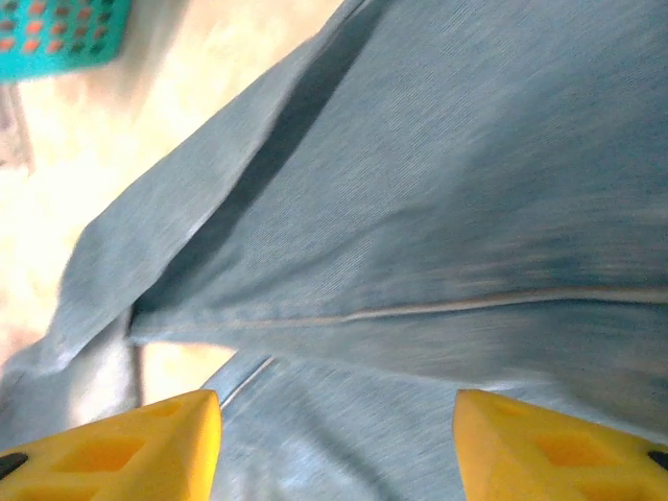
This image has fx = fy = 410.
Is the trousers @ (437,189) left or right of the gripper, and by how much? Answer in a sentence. Compared with the fingertips, the trousers @ (437,189) sits off to the side by 45 millimetres to the right.
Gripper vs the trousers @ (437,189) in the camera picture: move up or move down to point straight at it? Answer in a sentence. To point right at the trousers @ (437,189), the image-frame shift for the gripper is up.
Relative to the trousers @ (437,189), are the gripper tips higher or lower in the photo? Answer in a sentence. In the photo, the gripper tips appear lower than the trousers @ (437,189).
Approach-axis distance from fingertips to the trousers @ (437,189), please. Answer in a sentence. Projected onto the approach axis, the distance from the fingertips to the trousers @ (437,189) comes to 104 millimetres.
